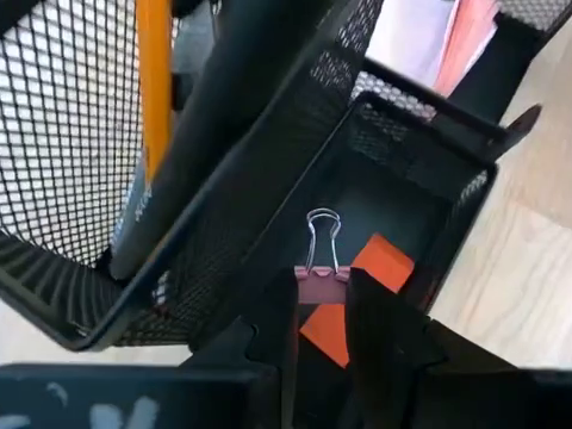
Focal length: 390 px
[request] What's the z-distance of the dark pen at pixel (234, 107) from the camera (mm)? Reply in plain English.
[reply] The dark pen at pixel (234, 107) lies at roughly 64 millimeters from the camera.
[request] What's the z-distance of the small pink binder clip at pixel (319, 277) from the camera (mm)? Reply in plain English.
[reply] The small pink binder clip at pixel (319, 277) lies at roughly 105 millimeters from the camera.
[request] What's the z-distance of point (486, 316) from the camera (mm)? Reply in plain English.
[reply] Point (486, 316) lies at roughly 154 millimeters from the camera.
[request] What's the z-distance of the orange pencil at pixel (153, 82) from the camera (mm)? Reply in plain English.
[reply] The orange pencil at pixel (153, 82) lies at roughly 95 millimeters from the camera.
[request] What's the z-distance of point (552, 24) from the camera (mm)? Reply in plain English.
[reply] Point (552, 24) lies at roughly 180 millimeters from the camera.
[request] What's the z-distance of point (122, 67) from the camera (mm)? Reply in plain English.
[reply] Point (122, 67) lies at roughly 95 millimeters from the camera.
